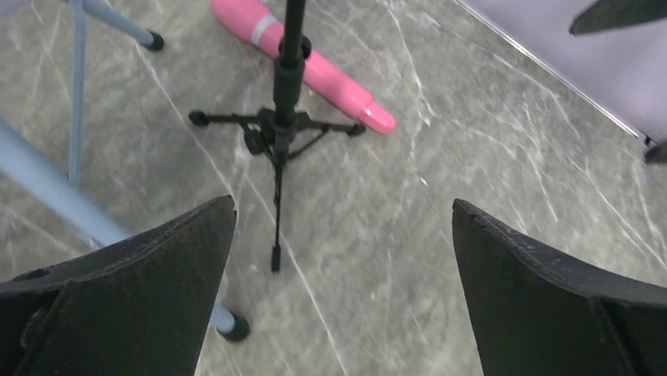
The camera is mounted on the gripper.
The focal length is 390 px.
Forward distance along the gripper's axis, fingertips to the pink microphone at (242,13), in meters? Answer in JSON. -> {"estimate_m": 0.291}
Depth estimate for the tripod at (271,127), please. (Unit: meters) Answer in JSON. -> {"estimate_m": 0.295}
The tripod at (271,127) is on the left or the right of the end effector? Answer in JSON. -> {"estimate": "left"}
